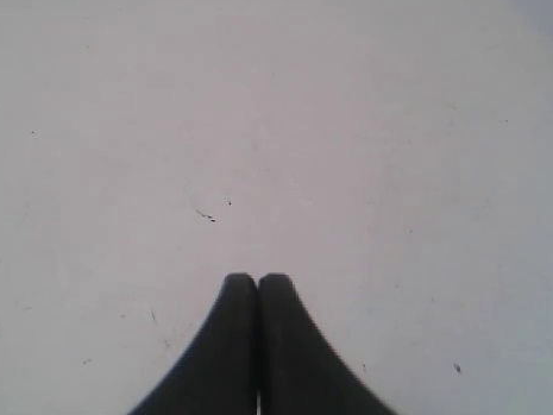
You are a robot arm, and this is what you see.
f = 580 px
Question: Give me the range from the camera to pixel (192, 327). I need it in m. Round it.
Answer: 0.27

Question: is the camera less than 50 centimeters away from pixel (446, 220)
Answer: Yes.

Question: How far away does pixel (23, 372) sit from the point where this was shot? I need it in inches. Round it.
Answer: 10

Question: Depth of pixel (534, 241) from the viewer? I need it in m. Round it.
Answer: 0.32

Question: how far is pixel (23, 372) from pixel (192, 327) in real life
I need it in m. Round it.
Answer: 0.07

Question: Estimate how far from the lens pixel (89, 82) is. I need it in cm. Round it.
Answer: 42

